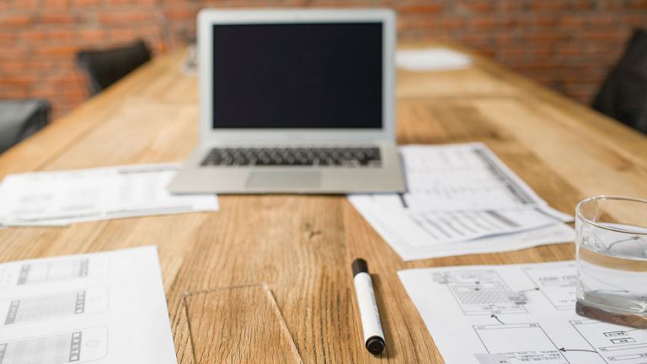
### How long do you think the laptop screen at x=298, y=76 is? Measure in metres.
Maybe 0.27m.

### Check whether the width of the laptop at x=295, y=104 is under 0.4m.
Yep.

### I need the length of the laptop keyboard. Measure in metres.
It's about 0.27m long.

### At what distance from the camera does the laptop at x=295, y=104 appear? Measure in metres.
About 1.36m.

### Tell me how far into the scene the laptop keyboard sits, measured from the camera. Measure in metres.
The camera is 1.32m from the laptop keyboard.

